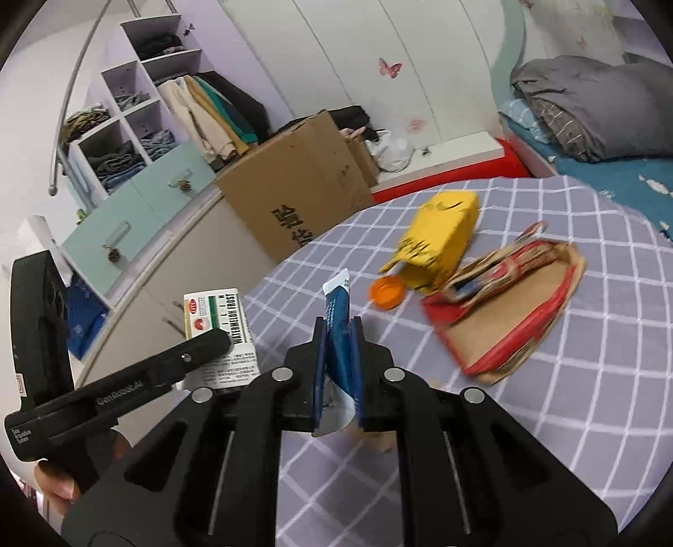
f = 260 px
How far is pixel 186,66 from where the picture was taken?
The depth is 107.2cm.
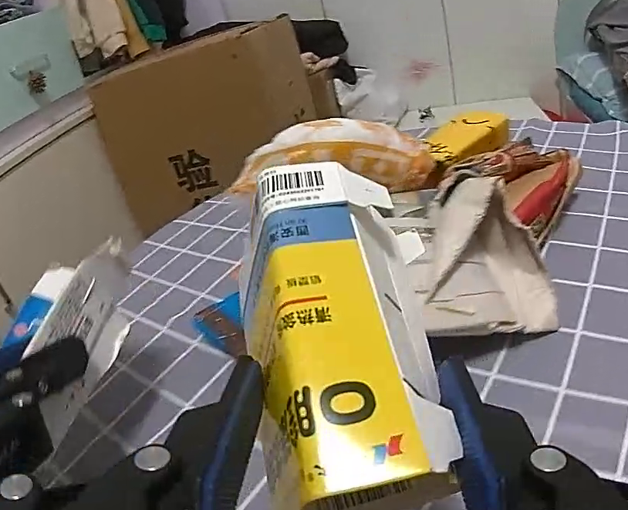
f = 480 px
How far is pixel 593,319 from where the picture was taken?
The depth is 21.0cm.
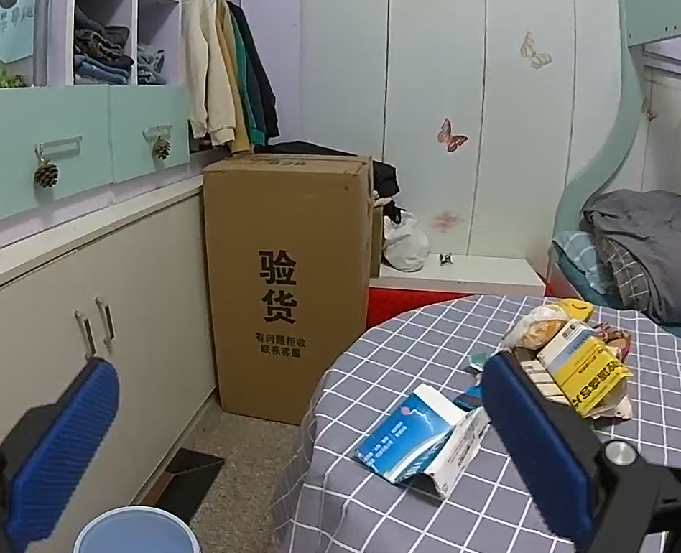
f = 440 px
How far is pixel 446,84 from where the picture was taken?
The depth is 161.7cm.
